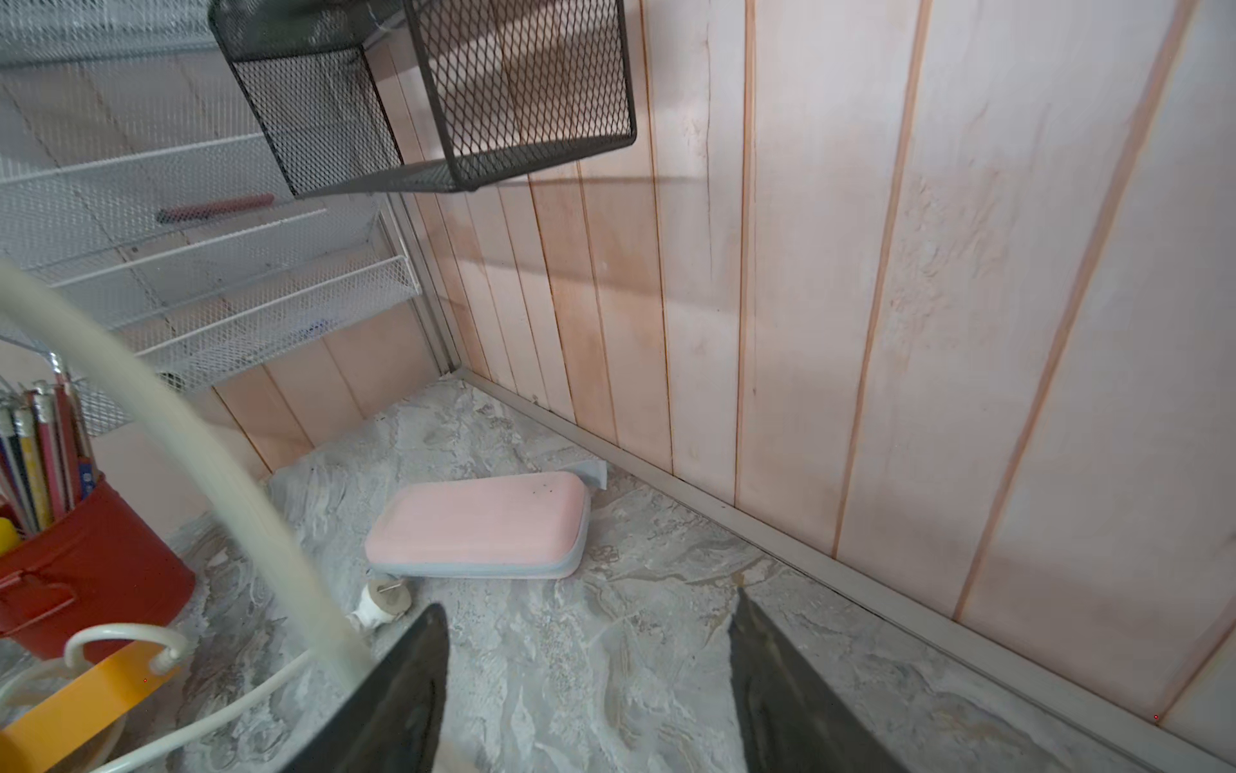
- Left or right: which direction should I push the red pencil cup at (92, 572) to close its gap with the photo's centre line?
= right
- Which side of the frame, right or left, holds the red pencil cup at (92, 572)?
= left
